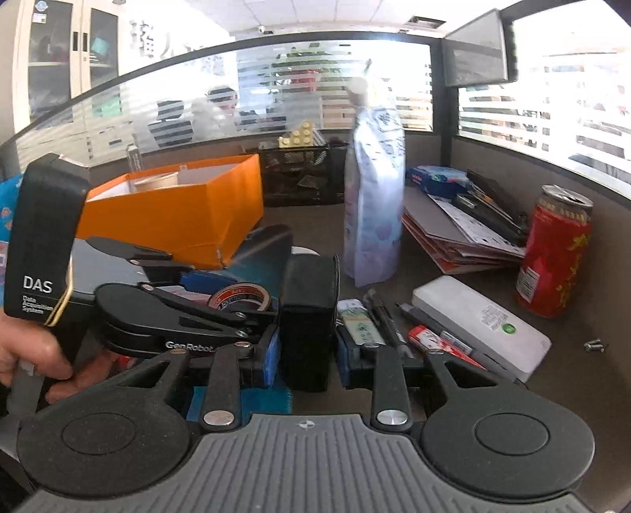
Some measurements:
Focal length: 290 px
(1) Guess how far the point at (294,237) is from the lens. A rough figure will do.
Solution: ~41 centimeters
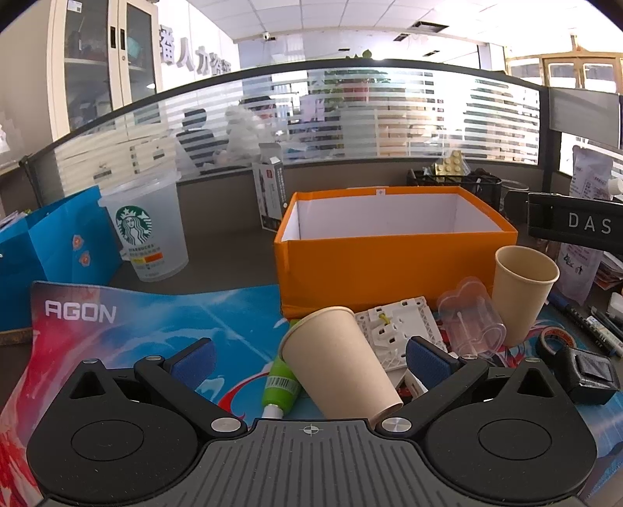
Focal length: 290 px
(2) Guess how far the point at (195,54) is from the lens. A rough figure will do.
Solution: ~229 centimeters
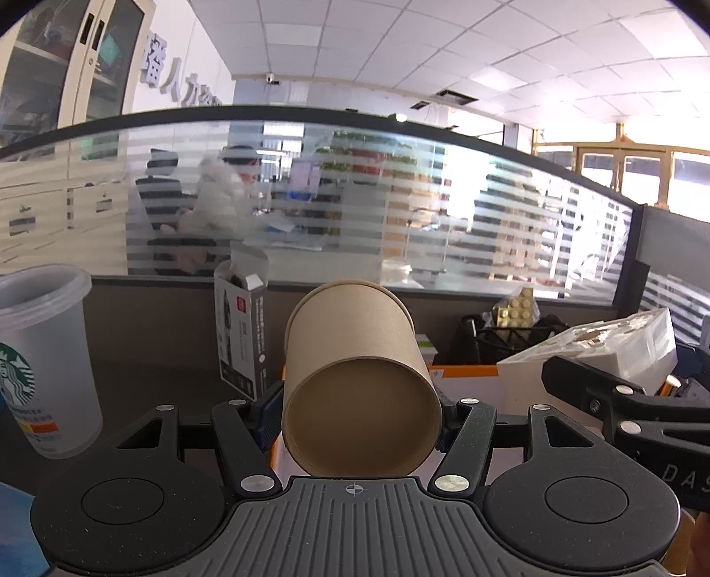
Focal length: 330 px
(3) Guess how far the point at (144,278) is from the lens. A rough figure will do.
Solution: ~37 centimeters
